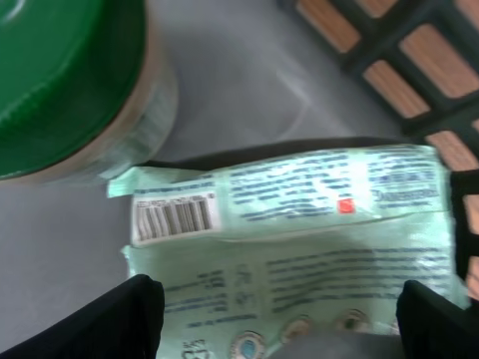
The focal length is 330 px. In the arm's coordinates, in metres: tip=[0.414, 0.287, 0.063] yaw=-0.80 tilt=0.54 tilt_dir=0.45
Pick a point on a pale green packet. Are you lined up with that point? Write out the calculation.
Pale green packet: pixel (286, 215)
Spot straight below the gripper: (266, 281)
Offset right in the image ≈ 0.007 m
Offset up in the image ≈ 0.023 m
Image right, in the arm's axes = (cos(yaw), sin(yaw)) = (cos(-0.80), sin(-0.80)) = (0.697, -0.717)
Image up, in the arm's axes = (-sin(yaw), cos(yaw)) = (0.717, 0.697)
Move = offset right × image right + offset up × image up = 0.007 × (0.697, -0.717) + 0.023 × (0.717, 0.697) = (0.021, 0.011) m
New position = tip + move = (0.414, 0.287) + (0.021, 0.011) = (0.435, 0.298) m
Distance to move = √(0.021² + 0.011²) = 0.024 m
Lined up (within 0.02 m)? 0.024 ≥ 0.02, so no
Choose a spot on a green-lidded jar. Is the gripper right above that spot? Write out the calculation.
Green-lidded jar: pixel (47, 81)
Spot straight below the gripper: (266, 281)
Offset right in the image ≈ -0.043 m
Offset up in the image ≈ 0.046 m
Image right, in the arm's axes = (cos(yaw), sin(yaw)) = (cos(-0.80), sin(-0.80)) = (0.697, -0.717)
Image up, in the arm's axes = (-sin(yaw), cos(yaw)) = (0.717, 0.697)
Move = offset right × image right + offset up × image up = -0.043 × (0.697, -0.717) + 0.046 × (0.717, 0.697) = (0.003, 0.063) m
New position = tip + move = (0.414, 0.287) + (0.003, 0.063) = (0.417, 0.350) m
Distance to move = √(0.003² + 0.063²) = 0.063 m
Lined up (within 0.02 m)? 0.063 ≥ 0.02, so no
